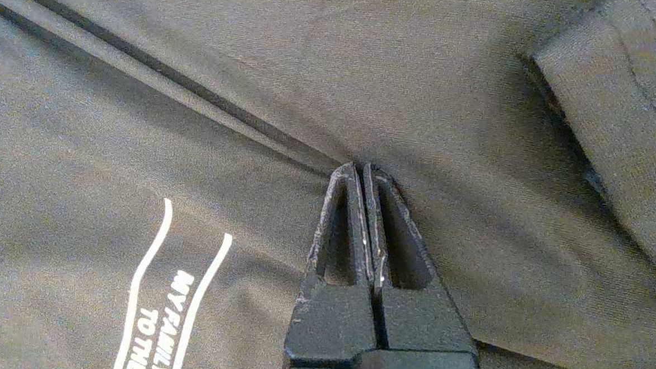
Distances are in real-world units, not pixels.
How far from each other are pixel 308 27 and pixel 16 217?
0.14m

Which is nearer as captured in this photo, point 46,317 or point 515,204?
point 515,204

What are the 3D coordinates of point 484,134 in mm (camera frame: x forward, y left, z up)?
(105, -46, 15)

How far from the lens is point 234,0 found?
121mm

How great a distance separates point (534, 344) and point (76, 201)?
6.62 inches

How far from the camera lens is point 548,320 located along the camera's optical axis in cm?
10.3

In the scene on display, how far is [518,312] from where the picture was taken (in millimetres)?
106

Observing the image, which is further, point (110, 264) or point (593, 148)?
point (110, 264)

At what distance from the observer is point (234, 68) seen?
0.12 meters

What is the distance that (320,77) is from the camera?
4.43 inches

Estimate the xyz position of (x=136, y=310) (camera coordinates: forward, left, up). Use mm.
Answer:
(134, 72, -47)

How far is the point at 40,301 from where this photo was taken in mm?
147

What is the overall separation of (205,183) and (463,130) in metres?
0.09

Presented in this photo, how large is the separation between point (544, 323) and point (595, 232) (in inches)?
1.18

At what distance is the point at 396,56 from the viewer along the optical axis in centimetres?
10.7

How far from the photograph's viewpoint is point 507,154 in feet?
0.34

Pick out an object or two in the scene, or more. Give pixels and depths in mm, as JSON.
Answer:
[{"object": "garment", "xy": [135, 125], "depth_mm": 130}]

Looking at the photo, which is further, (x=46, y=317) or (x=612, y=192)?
(x=46, y=317)
